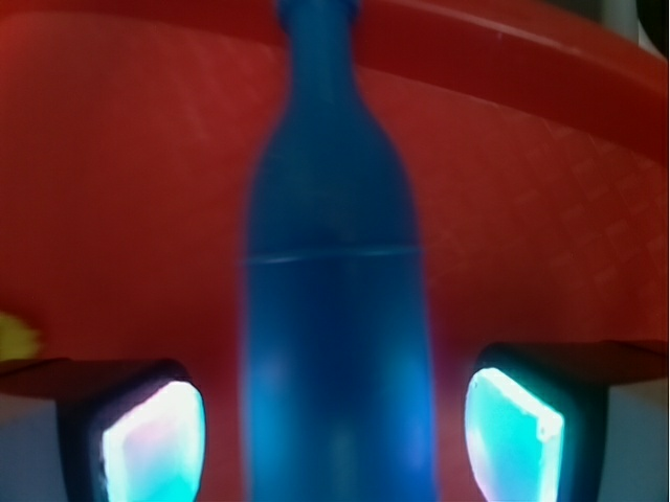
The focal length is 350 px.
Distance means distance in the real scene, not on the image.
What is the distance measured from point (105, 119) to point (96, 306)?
58 millimetres

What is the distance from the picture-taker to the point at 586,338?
0.10 metres

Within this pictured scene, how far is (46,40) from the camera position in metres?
0.10

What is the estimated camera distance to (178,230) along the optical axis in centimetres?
9.4

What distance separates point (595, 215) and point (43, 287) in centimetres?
16.8

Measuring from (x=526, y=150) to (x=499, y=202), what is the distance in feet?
0.06

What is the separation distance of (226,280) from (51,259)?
2.19 inches

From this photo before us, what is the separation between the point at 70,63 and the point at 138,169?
4.6cm

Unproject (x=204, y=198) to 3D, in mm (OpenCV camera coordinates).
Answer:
(-32, -16, 96)

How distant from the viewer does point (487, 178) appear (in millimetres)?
102

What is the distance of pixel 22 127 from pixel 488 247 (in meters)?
0.15

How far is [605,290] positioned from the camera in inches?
3.85

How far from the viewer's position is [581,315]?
0.319ft

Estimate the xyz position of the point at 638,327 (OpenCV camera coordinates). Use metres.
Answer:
(0.097, 0.022, 0.096)

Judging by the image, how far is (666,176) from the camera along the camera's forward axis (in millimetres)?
99

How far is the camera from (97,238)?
98mm

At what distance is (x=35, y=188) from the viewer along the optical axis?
10.1cm

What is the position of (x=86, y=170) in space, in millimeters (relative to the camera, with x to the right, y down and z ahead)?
(-71, -26, 102)
